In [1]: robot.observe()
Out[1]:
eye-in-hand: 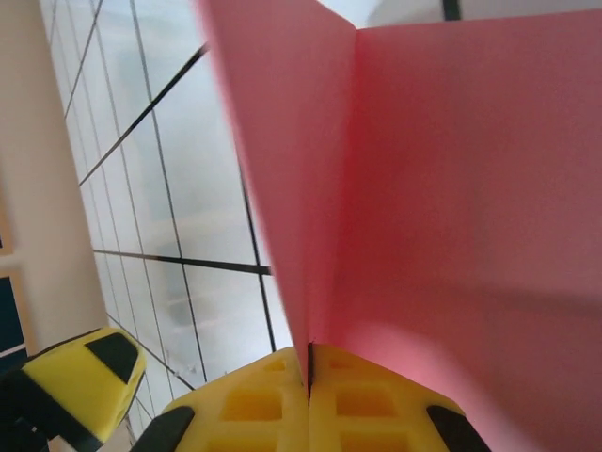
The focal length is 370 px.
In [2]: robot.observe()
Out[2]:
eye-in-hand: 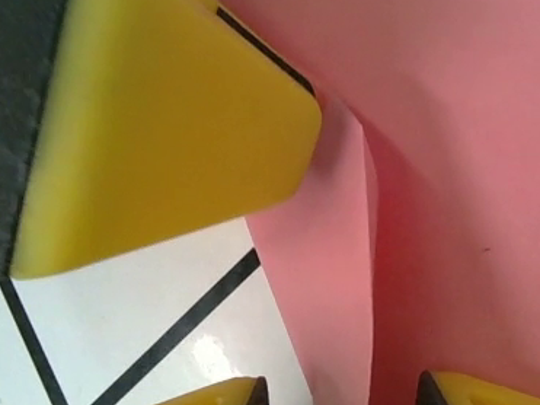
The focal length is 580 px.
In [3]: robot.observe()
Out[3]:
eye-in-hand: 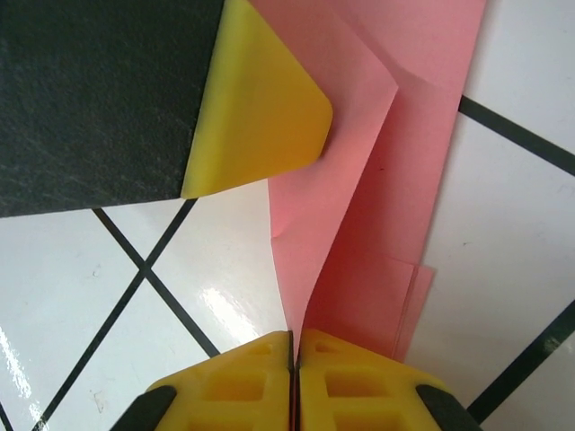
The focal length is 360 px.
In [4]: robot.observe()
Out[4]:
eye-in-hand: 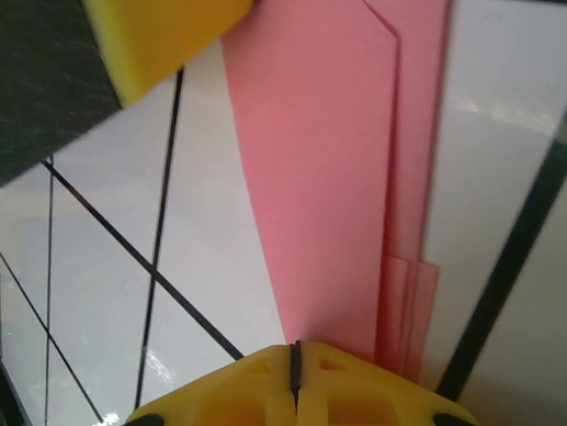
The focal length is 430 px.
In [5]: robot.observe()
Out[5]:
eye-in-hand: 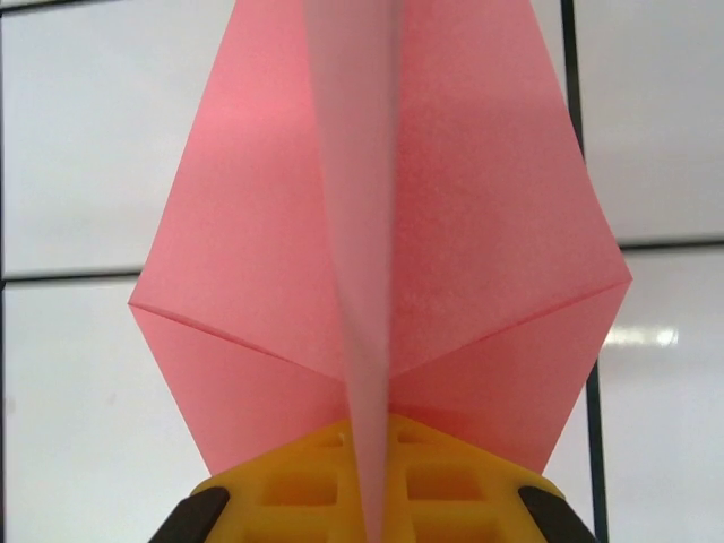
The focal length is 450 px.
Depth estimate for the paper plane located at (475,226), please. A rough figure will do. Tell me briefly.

Somewhere near 9 centimetres.

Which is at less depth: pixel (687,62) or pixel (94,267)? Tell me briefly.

That would be pixel (687,62).

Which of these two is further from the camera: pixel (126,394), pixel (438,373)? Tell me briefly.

Pixel (126,394) is the farther one.

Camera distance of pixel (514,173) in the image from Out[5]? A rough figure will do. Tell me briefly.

9 centimetres.

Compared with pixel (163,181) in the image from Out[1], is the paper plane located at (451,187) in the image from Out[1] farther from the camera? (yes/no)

no

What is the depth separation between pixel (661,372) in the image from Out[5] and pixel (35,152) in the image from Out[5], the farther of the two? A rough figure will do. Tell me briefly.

Just about 3 centimetres.

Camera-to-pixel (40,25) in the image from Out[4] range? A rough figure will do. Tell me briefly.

7 centimetres or so.

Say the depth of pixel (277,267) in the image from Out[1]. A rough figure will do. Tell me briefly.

About 6 centimetres.

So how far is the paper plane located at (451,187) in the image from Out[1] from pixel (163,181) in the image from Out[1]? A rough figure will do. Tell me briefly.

I'd say 20 centimetres.

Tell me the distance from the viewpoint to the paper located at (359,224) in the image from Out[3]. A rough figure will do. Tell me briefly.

10 centimetres from the camera.

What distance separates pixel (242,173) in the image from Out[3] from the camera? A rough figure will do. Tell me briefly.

It's 7 centimetres away.

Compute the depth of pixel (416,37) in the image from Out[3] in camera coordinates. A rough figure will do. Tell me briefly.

Close to 10 centimetres.

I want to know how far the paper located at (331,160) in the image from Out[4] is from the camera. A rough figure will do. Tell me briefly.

Somewhere near 9 centimetres.

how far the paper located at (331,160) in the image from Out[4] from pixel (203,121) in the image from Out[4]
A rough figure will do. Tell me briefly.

About 5 centimetres.

